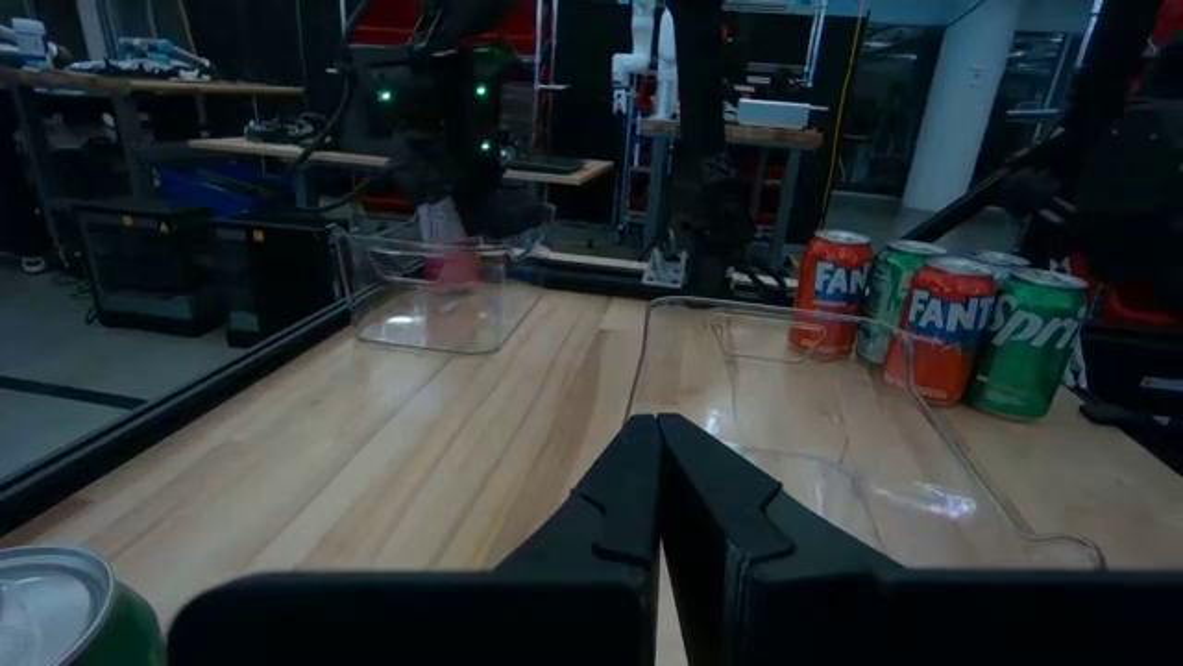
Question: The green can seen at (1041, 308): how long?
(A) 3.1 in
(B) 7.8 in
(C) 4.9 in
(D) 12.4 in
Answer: C

